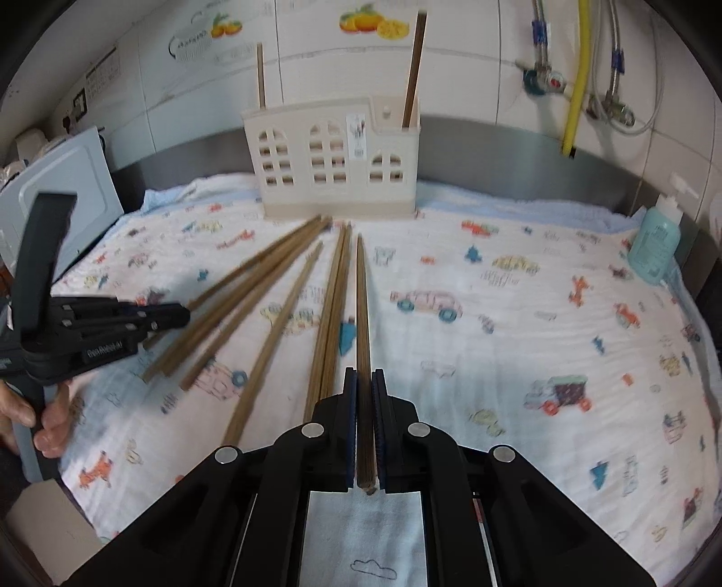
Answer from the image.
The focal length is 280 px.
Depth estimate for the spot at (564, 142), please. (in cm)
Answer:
~28.2cm
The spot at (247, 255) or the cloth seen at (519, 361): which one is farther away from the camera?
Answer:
the spot at (247, 255)
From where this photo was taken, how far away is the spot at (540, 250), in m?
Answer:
~0.261m
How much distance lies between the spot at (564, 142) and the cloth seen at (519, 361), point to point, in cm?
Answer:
~37.3cm
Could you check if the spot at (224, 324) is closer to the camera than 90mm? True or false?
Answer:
false
